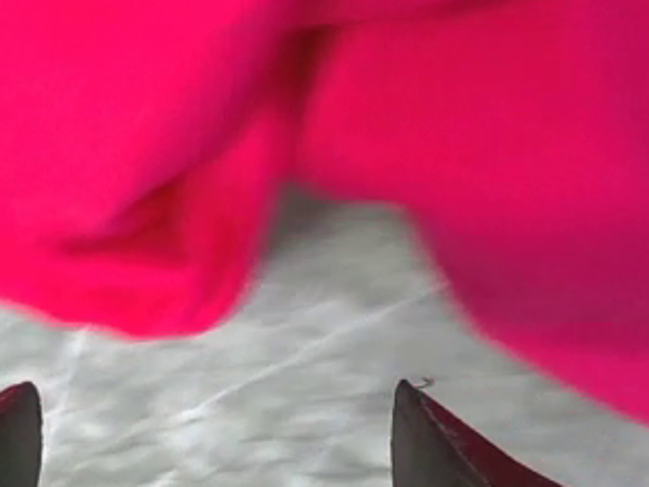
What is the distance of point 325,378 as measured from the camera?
23.0 cm

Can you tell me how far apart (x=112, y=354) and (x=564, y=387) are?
121 millimetres

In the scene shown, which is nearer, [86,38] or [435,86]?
[86,38]

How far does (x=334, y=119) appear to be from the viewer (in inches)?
7.41

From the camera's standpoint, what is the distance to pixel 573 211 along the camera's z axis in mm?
192

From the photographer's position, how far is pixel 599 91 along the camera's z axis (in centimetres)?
18.9

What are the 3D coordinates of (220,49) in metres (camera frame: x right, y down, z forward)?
(-0.020, -0.036, 0.162)

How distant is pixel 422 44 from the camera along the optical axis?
0.609 ft

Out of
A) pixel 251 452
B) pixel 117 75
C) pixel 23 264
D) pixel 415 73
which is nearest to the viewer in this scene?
pixel 117 75

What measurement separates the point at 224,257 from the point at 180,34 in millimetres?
55

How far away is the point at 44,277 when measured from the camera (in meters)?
0.216

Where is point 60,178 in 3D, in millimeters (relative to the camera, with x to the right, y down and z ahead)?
(-54, -13, 174)

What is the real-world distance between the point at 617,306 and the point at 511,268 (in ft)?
0.082

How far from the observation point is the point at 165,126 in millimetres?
168

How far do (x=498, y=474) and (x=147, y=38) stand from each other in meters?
0.105

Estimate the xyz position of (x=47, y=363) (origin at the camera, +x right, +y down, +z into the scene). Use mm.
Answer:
(-79, 34, 238)

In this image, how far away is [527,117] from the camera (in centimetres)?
18.9

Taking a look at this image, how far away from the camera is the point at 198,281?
199mm

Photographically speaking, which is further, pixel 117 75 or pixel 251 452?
pixel 251 452

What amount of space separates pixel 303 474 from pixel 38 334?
8.5 cm

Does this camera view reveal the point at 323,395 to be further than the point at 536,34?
Yes

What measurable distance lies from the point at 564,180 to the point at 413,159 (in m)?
0.033

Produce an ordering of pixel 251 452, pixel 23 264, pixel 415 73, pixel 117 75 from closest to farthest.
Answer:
pixel 117 75, pixel 415 73, pixel 23 264, pixel 251 452
